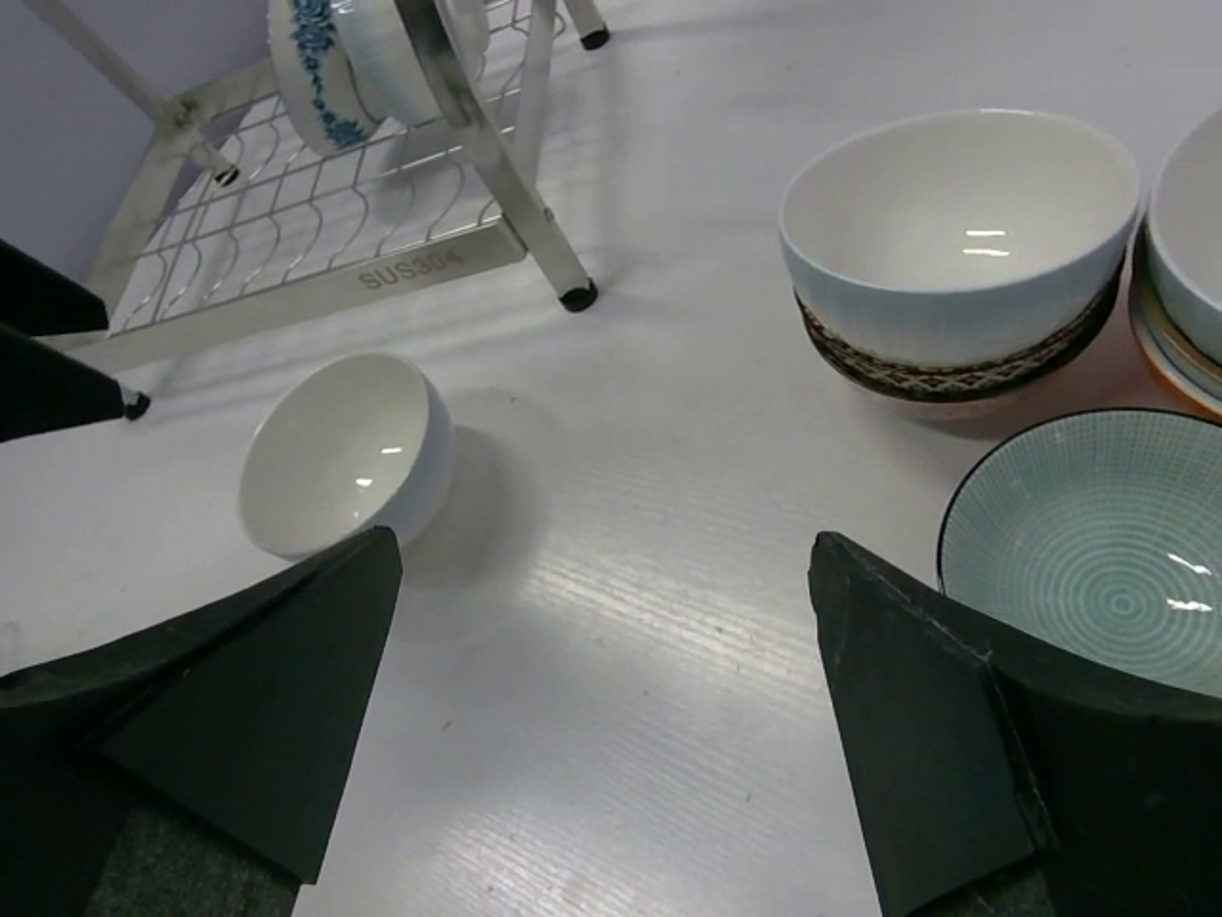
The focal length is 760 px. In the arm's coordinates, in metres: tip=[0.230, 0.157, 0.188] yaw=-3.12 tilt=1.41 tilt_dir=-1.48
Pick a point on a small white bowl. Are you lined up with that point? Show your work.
Small white bowl: pixel (1186, 199)
Spot straight below the gripper: (796, 718)
Error right in the picture ≈ 0.159 m
Error up in the picture ≈ 0.134 m
Picture right, in the arm's axes = (cos(yaw), sin(yaw)) = (cos(-3.12), sin(-3.12)) = (-1.000, -0.022)
Picture up, in the arm's axes = (-sin(yaw), cos(yaw)) = (0.022, -1.000)
Move = error right × picture right + error up × picture up = 0.159 × (-1.000, -0.022) + 0.134 × (0.022, -1.000) = (-0.156, -0.137) m
Target = tip + move = (0.230, 0.157) + (-0.156, -0.137) = (0.074, 0.020) m
Distance to move = √((-0.156)² + (-0.137)²) = 0.208 m
Lined up (within 0.02 m)? 0.208 ≥ 0.02, so no
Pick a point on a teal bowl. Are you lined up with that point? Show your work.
Teal bowl: pixel (1079, 535)
Spot straight below the gripper: (796, 718)
Error right in the picture ≈ 0.111 m
Error up in the picture ≈ 0.051 m
Picture right, in the arm's axes = (cos(yaw), sin(yaw)) = (cos(-3.12), sin(-3.12)) = (-1.000, -0.022)
Picture up, in the arm's axes = (-sin(yaw), cos(yaw)) = (0.022, -1.000)
Move = error right × picture right + error up × picture up = 0.111 × (-1.000, -0.022) + 0.051 × (0.022, -1.000) = (-0.110, -0.053) m
Target = tip + move = (0.230, 0.157) + (-0.110, -0.053) = (0.120, 0.104) m
Distance to move = √((-0.110)² + (-0.053)²) = 0.122 m
Lined up (within 0.02 m)? 0.122 ≥ 0.02, so no
